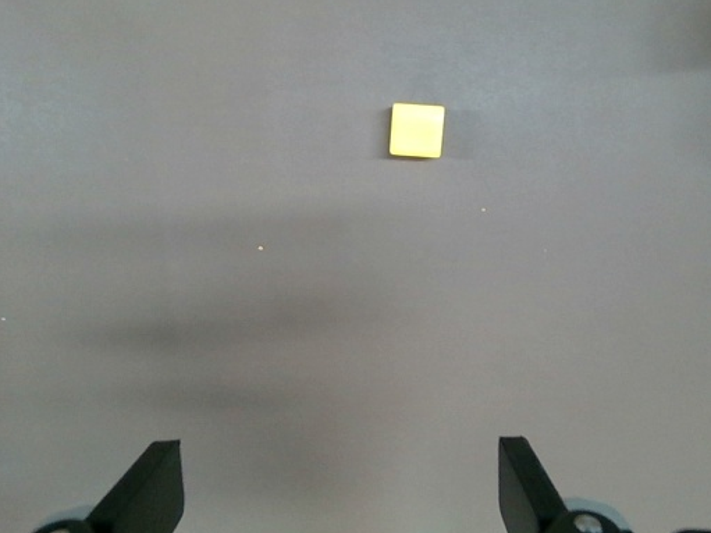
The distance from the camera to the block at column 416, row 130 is 20.4 inches.
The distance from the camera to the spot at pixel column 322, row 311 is 24.1 inches.
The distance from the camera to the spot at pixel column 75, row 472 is 26.8 inches.
